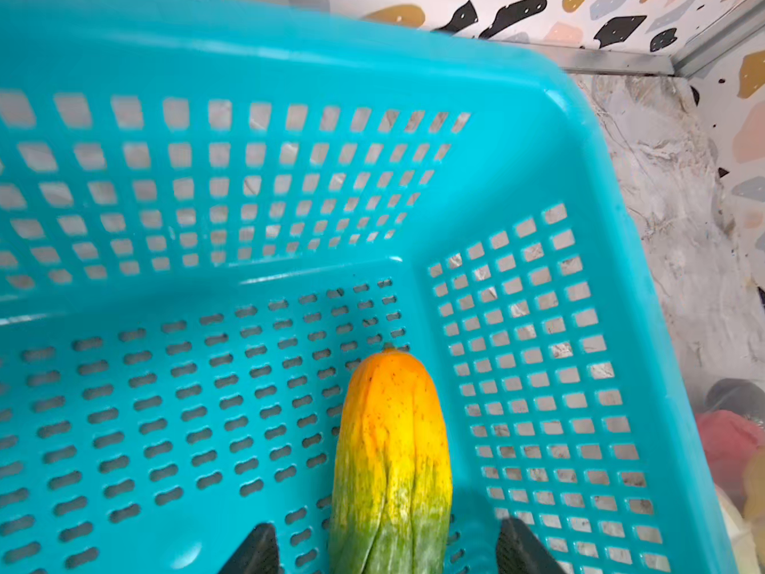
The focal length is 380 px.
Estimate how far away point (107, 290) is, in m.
0.152
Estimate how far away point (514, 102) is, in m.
0.144
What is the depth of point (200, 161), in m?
0.115
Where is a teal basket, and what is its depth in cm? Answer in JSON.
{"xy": [527, 161], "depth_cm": 16.5}
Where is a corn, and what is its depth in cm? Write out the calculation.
Pixel: (391, 440)
Edge pixels: (332, 496), (451, 505)
Span in the image = √((451 − 332)² + (505 − 496)²) = 119 px
Real span ≈ 4.9 cm
Depth = focal length × real span ÷ span in the image = 380 × 4.9 ÷ 119 = 15.6 cm
